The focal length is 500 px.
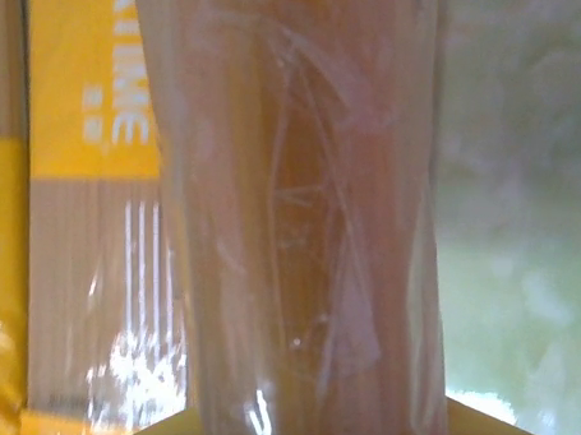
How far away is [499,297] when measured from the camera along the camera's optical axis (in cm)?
20.9

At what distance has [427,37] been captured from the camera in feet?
0.647

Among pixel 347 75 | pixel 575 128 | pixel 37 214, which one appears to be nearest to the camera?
pixel 347 75

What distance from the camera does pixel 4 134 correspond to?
0.234m

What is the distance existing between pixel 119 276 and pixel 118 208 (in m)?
0.029

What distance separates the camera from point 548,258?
0.204 m

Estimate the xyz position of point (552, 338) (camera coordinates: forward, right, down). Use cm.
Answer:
(20.5, 11.2, 5.2)

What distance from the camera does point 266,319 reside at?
0.056m

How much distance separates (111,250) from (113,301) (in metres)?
0.022

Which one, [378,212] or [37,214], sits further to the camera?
[37,214]

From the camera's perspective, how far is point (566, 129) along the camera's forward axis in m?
0.200

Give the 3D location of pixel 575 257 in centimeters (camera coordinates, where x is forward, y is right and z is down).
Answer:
(20.2, 12.0, 1.7)

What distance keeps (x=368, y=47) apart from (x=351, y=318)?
3.1cm

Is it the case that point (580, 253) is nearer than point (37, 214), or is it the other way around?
point (580, 253)

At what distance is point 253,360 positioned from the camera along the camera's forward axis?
0.183 ft

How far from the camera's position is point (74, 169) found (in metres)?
0.219

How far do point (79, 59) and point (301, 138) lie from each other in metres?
0.191

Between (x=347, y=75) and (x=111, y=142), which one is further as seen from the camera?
(x=111, y=142)

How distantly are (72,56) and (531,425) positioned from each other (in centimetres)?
25.4

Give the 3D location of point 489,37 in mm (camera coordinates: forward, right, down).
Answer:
(204, 84, -76)

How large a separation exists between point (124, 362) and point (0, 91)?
13.6 centimetres

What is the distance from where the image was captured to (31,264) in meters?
0.231

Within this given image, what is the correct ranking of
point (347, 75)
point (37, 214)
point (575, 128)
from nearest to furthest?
point (347, 75) → point (575, 128) → point (37, 214)
